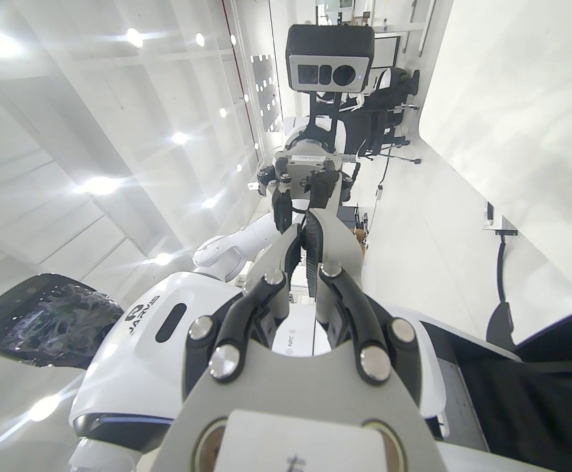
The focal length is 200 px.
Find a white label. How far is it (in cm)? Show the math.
Position in the image: (257, 441)
Endpoints: (223, 440), (382, 440)
Size in the image = 382 − 223 = 159 px
True size ≈ 3.6 cm
Distance from the camera = focal length × true size / size in the image = 200 × 3.6 / 159 = 4.5 cm
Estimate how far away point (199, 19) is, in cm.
491.0
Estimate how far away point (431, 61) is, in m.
1.93
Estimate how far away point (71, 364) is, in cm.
42.5
